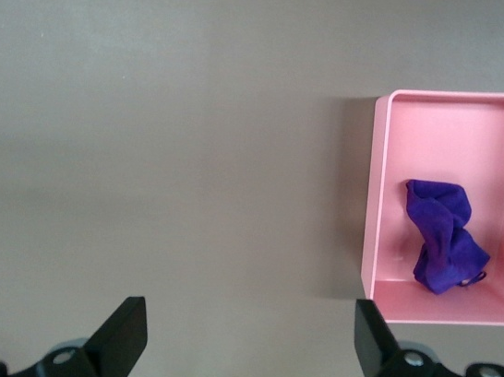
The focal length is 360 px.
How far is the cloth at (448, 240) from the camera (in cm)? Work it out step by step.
True size ≈ 15.4 cm
Opposite edges: (442, 182), (454, 285)
Apparent size = √((454 - 442)² + (285 - 182)²) = 104 px
Distance from the camera = focal length × true size / apparent size = 360 × 15.4 / 104 = 53.3 cm
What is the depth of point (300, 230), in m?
0.577
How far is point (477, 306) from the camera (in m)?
0.533
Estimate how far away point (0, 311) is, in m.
0.623
